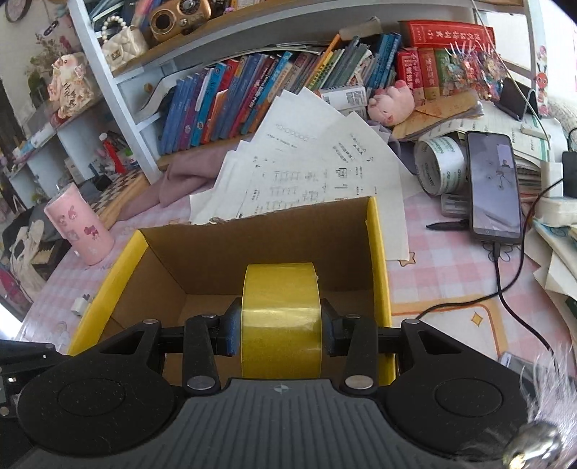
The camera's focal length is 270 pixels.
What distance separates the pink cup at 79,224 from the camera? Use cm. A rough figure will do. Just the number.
42
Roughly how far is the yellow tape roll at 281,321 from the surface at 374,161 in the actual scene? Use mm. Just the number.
385
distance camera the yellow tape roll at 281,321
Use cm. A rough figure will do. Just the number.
11
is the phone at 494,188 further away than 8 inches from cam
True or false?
true
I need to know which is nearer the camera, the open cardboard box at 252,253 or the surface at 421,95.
open cardboard box at 252,253
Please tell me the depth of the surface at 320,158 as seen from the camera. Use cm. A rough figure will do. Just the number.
46
